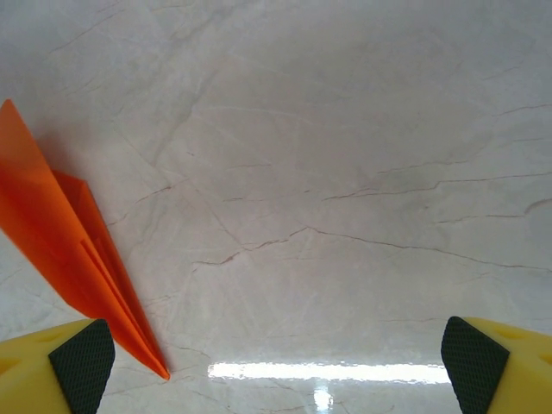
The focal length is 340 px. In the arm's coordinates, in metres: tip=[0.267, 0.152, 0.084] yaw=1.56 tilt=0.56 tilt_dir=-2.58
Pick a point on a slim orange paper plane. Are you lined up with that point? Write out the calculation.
Slim orange paper plane: pixel (50, 216)
Where the gripper would land: (327, 280)
Gap right in the image ≈ -0.167 m
Gap up in the image ≈ 0.033 m
Image right, in the arm's axes = (cos(yaw), sin(yaw)) = (cos(1.56), sin(1.56)) = (0.011, 1.000)
Image up, in the arm's axes = (-sin(yaw), cos(yaw)) = (-1.000, 0.011)
Move = gap right × image right + gap up × image up = -0.167 × (0.011, 1.000) + 0.033 × (-1.000, 0.011) = (-0.035, -0.167) m
Target = tip + move = (0.267, 0.152) + (-0.035, -0.167) = (0.232, -0.015) m
Length of the move = √((-0.035)² + (-0.167)²) = 0.171 m
Lined up (within 0.02 m)? 0.171 ≥ 0.02, so no
